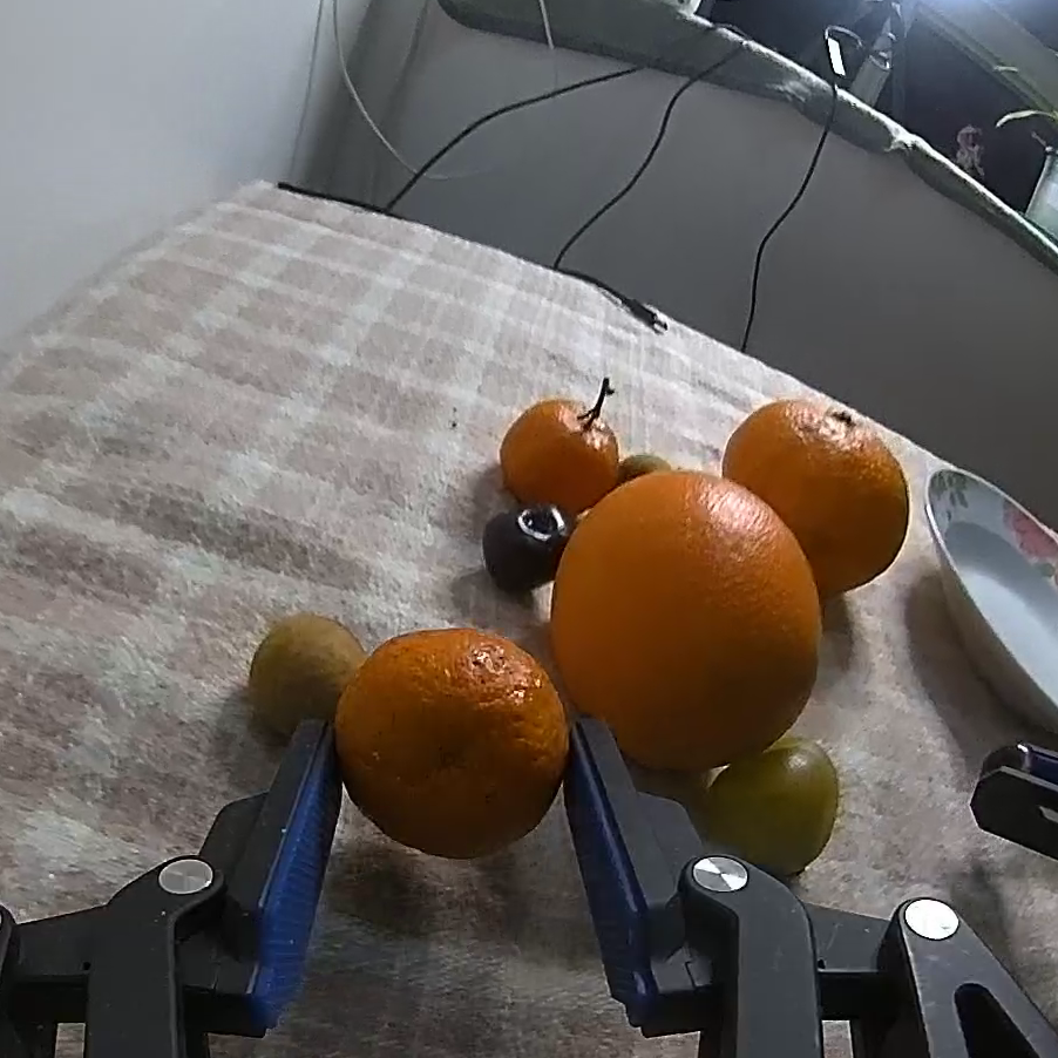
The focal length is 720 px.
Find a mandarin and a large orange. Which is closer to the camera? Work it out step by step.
Mandarin: at (450, 743), depth ~ 10.4 cm
Large orange: at (685, 621), depth ~ 14.1 cm
Comparison: 10.4 < 14.1
Closer to the camera: mandarin
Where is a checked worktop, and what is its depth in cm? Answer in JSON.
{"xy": [58, 536], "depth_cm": 16.2}
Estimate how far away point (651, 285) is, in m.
0.627
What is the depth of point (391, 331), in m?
0.281
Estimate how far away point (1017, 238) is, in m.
0.505
